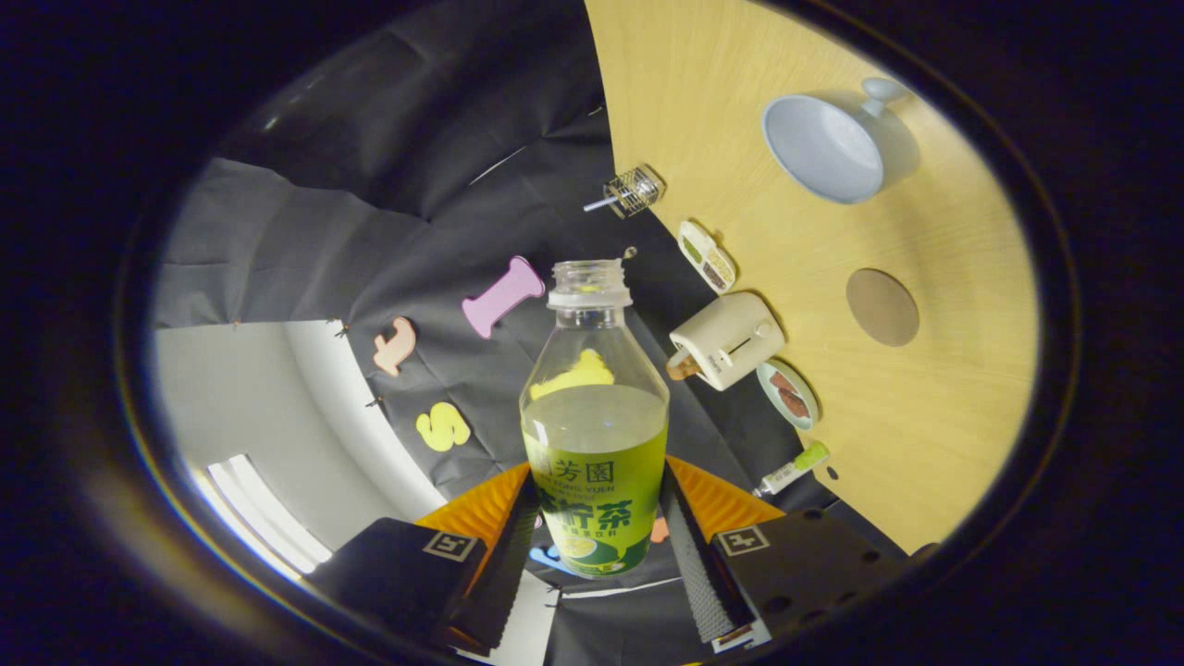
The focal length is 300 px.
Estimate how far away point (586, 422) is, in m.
0.092
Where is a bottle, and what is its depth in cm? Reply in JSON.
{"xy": [594, 400], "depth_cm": 9.4}
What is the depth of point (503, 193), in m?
0.828
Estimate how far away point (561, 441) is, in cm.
9.2
